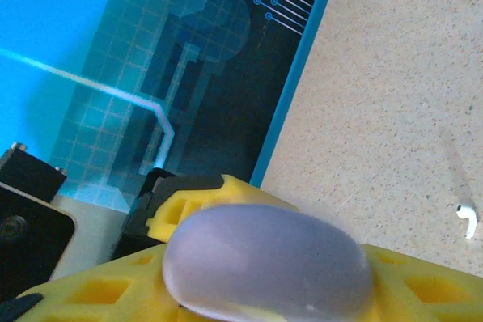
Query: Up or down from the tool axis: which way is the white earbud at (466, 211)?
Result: down
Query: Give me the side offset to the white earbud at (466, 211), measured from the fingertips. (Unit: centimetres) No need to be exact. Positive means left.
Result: -19
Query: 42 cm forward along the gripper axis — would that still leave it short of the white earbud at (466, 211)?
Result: No.
